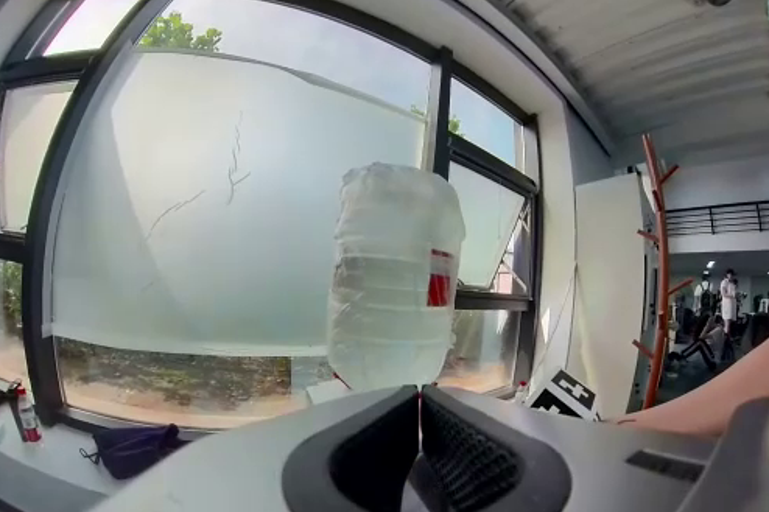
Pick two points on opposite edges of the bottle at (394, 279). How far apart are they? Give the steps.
Actual size ≈ 22.1 cm
Endpoints: (335, 273), (454, 286)
Size in the image = √((454 − 335)² + (286 − 273)²) = 120 px
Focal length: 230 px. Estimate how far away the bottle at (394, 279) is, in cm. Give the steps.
Distance = focal length × actual size / size in the image = 230 × 22.1 / 120 = 42.4 cm
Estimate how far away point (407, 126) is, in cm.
111.3
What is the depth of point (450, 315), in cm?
44.9
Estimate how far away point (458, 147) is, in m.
1.179
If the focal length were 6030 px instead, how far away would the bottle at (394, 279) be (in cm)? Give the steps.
Distance = focal length × actual size / size in the image = 6030 × 22.1 / 120 = 1110.5 cm
